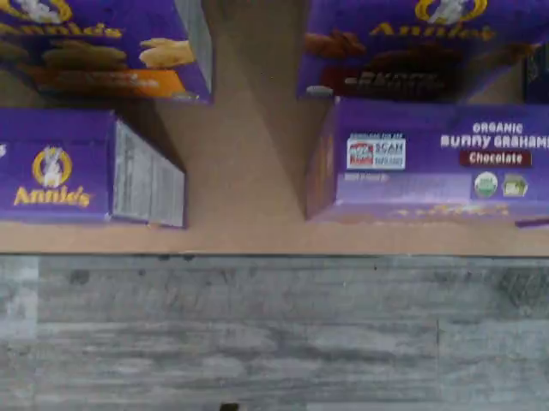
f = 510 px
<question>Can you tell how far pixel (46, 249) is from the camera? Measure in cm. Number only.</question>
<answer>41.8</answer>
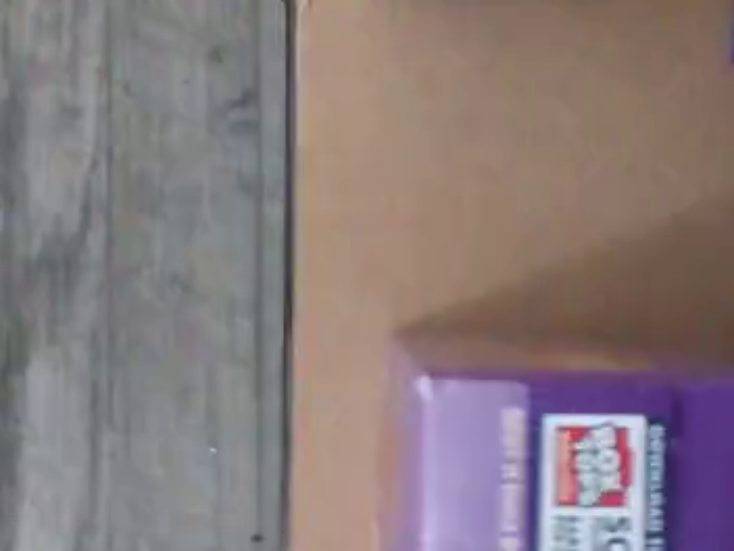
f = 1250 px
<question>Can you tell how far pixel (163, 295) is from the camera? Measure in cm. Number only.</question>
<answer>41.9</answer>
